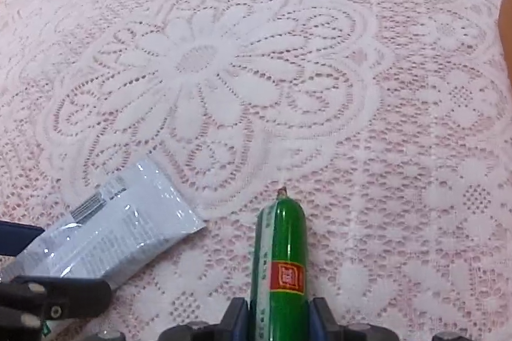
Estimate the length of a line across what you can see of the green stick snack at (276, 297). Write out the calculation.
True size ≈ 1.9 cm
Endpoints: (251, 297), (305, 297)
Size in pixels = 305 - 251 = 54 px
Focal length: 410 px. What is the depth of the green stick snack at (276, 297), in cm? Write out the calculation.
Distance = focal length × true size / size in pixels = 410 × 1.9 / 54 = 14.4 cm
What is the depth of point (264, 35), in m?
0.264
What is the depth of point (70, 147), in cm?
23.9
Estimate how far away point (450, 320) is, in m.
0.152
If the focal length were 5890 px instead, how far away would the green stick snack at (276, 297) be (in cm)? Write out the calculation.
Distance = focal length × true size / size in pixels = 5890 × 1.9 / 54 = 207.2 cm
